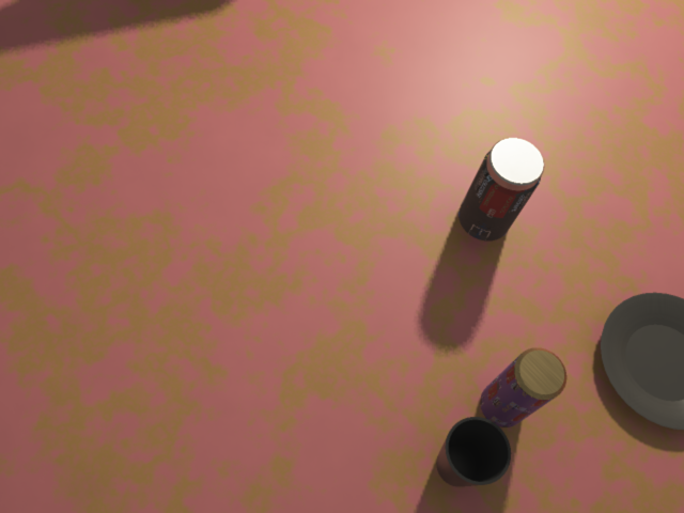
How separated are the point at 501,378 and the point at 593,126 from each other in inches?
17.76

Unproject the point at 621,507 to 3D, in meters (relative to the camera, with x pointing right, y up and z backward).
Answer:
(0.308, -0.276, -0.790)

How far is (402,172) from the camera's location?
0.950 m

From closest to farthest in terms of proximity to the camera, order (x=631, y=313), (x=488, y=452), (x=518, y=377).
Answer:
(x=518, y=377), (x=488, y=452), (x=631, y=313)

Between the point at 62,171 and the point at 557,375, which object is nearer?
the point at 557,375

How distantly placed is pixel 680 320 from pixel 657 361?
0.064 m

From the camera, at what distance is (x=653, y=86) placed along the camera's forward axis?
3.471ft

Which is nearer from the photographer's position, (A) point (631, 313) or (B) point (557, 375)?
(B) point (557, 375)

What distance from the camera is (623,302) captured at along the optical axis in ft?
2.881

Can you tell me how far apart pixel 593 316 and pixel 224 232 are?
0.467 metres

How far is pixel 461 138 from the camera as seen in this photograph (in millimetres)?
983

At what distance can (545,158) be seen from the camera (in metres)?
0.982

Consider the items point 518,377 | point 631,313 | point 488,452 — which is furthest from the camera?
point 631,313

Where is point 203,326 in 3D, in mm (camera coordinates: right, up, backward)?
(-160, -81, -832)

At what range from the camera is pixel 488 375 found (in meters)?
0.840

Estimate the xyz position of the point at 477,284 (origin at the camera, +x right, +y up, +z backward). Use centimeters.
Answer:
(16.8, -3.5, -89.0)

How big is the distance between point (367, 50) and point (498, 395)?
53.8cm

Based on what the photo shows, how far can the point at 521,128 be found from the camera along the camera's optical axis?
100.0cm

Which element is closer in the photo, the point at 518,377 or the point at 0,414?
the point at 518,377

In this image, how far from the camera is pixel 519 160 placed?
806 mm

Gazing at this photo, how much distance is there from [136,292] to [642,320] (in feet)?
2.014

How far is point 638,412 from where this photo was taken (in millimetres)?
820

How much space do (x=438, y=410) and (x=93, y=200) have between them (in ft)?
1.606
